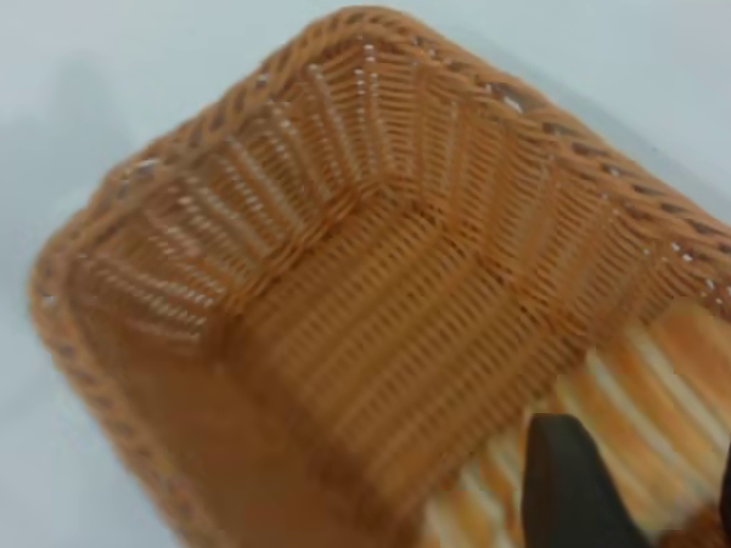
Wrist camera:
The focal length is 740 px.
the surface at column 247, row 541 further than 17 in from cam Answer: no
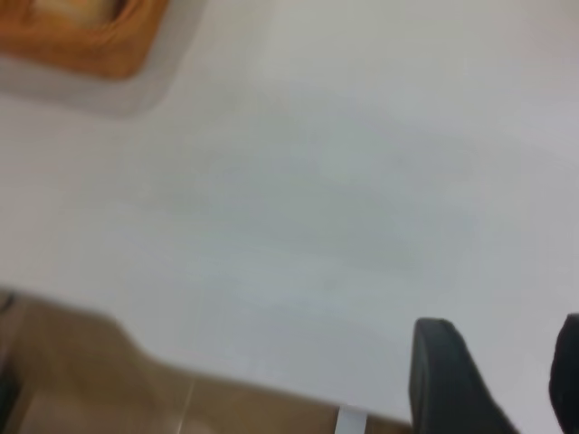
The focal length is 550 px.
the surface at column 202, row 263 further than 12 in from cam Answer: yes
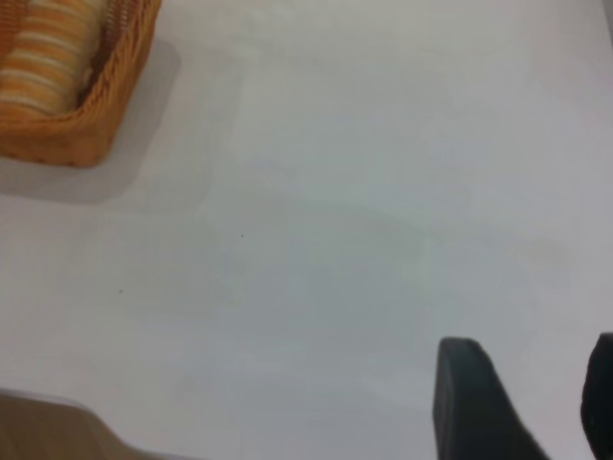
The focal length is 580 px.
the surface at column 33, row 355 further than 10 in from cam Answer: yes
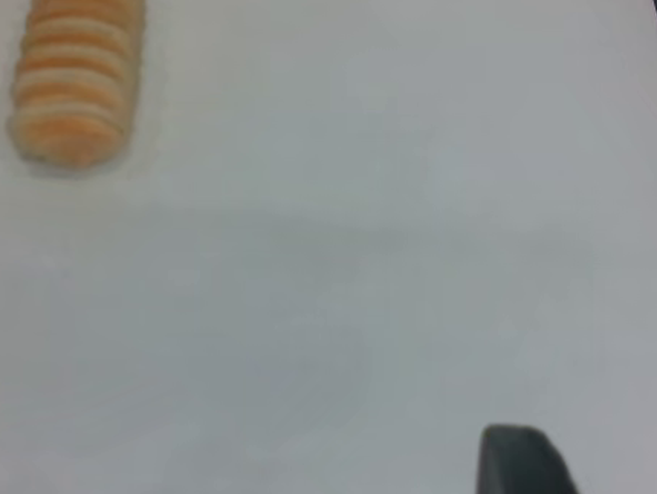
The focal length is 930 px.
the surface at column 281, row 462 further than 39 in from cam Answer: no
